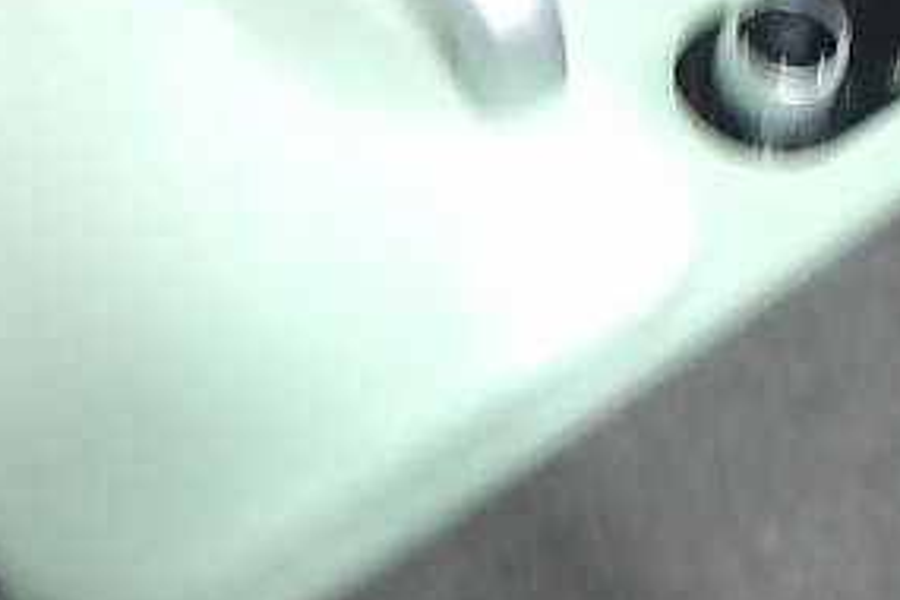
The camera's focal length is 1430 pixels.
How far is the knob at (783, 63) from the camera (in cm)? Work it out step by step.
Real size ≈ 3.5 cm
Edge pixels: (722, 91), (852, 34)
Size in pixels = √((852 - 722)² + (91 - 34)²) = 142 px
Distance = focal length · real size / size in pixels = 1430 · 3.5 / 142 = 35.2 cm
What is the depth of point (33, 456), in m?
0.272
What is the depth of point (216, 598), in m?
0.277
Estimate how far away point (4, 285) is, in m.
0.285
